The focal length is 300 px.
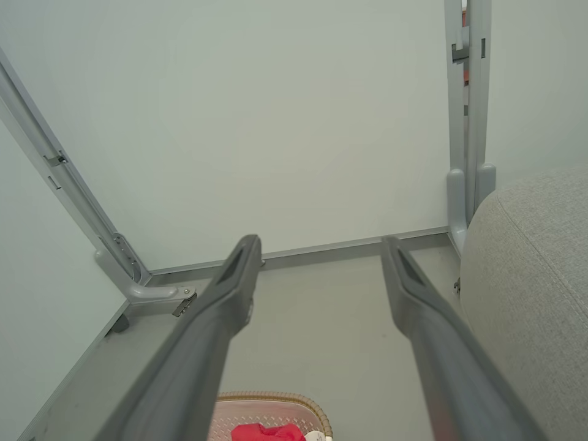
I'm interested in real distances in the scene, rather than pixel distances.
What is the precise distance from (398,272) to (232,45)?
0.632 meters

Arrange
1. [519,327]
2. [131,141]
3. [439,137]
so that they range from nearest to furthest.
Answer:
[519,327], [439,137], [131,141]

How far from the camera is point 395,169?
673mm

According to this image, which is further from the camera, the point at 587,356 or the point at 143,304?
the point at 143,304

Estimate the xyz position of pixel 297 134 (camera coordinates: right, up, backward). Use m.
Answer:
(0.009, 0.191, -0.664)

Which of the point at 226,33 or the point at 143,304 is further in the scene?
the point at 143,304

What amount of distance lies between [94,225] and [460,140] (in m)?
0.922

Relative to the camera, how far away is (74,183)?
2.562ft

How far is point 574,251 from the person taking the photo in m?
0.258

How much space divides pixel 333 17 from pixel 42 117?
0.706m

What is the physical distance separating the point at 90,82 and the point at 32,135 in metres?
0.188

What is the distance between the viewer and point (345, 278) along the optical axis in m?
0.778

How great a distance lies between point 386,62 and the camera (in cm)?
56.5

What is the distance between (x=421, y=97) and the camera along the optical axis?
58.8 centimetres

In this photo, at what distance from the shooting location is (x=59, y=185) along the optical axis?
2.316ft

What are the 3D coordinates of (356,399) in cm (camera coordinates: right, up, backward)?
(11.1, -31.4, -51.7)

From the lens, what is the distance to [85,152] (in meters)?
0.758

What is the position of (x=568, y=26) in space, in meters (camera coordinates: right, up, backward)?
(0.487, 0.345, -0.479)

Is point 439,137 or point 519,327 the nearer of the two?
point 519,327

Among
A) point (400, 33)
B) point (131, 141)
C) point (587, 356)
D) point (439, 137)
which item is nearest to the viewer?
point (587, 356)

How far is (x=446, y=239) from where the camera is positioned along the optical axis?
77.7 cm

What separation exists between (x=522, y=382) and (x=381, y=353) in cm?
32.7

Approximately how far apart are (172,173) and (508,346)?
0.742 meters
